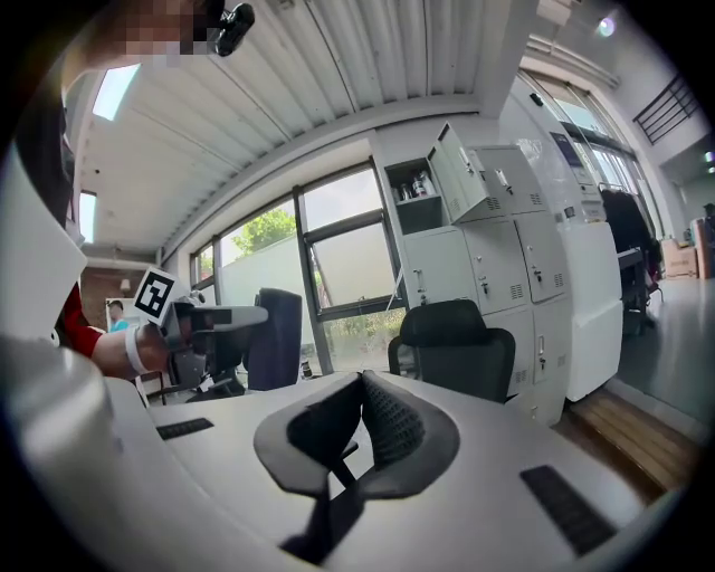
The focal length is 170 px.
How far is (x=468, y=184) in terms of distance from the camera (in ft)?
1.831

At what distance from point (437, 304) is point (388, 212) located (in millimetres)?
1120

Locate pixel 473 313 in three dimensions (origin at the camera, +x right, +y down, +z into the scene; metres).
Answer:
(0.425, 0.091, 0.566)

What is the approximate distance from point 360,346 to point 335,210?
146.6 cm

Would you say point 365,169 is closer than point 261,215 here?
Yes

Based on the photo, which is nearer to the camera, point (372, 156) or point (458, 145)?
point (458, 145)

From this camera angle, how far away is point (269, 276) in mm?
1906

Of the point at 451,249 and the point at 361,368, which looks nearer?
the point at 451,249

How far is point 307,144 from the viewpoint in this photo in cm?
134.2

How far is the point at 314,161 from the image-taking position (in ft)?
4.842

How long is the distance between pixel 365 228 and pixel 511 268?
1.312 meters

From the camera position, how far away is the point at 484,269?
692 millimetres

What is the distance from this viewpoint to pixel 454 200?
679mm

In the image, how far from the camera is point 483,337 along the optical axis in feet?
1.764

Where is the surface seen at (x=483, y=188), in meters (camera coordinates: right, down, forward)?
(0.456, -0.373, 0.492)

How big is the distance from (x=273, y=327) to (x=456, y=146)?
0.913 m

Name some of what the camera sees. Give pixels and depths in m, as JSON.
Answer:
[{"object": "chair", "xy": [453, 346], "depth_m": 0.622}]

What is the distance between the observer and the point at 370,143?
1296 millimetres
